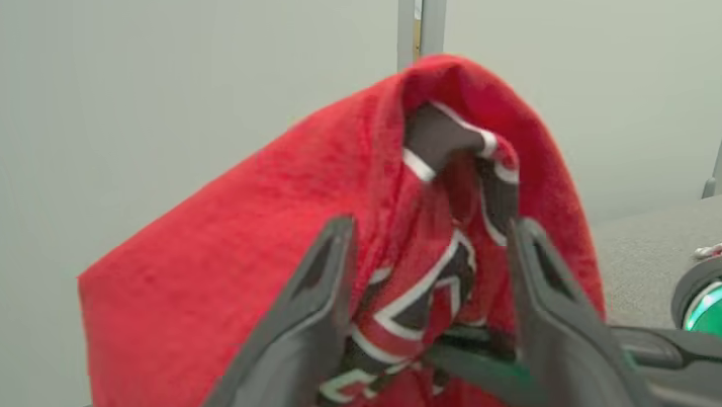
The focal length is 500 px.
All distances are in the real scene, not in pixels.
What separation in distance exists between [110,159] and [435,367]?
63.9 cm

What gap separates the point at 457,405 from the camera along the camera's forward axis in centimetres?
13.3

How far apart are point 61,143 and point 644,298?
70.2cm

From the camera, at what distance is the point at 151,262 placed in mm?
128

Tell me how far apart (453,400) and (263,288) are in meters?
0.06

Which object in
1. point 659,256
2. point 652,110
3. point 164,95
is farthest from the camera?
point 652,110

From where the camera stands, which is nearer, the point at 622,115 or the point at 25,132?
the point at 25,132

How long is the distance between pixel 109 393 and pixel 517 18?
35.22 inches

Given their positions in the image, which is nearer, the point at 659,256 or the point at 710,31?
the point at 659,256

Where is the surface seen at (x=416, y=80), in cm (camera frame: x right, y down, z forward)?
(1.2, -2.7, 10.7)

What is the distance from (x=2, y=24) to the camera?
0.57 metres

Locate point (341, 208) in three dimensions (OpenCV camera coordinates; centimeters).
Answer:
(-0.4, 0.1, 11.4)

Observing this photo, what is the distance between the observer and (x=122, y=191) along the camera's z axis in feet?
2.24

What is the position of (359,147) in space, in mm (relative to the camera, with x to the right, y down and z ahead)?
(0, -13, 113)

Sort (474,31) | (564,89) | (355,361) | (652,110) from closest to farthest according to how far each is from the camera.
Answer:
(355,361) < (474,31) < (564,89) < (652,110)

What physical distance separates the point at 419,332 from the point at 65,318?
73.3cm

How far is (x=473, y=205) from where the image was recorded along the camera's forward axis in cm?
11.6

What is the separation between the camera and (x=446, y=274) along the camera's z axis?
109 millimetres

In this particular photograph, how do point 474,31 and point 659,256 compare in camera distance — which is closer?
point 659,256

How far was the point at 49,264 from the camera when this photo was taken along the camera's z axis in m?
0.67

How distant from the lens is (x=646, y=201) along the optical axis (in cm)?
119.7

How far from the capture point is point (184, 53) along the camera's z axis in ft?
2.16

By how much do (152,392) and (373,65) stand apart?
711 millimetres
